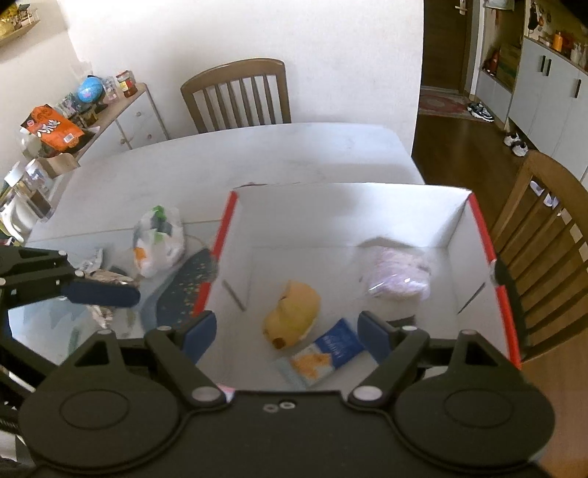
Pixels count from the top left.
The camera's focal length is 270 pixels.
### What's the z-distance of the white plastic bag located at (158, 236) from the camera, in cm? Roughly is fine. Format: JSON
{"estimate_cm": 37}

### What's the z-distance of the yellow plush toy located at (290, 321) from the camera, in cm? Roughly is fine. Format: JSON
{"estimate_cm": 27}

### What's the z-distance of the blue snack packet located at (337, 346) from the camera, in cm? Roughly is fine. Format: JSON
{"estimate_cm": 28}

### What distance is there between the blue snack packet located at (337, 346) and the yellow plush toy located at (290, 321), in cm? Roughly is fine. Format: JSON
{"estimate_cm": 6}

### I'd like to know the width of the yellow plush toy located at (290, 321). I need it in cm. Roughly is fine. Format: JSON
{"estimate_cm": 4}

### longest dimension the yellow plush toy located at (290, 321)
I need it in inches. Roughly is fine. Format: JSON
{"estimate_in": 3}

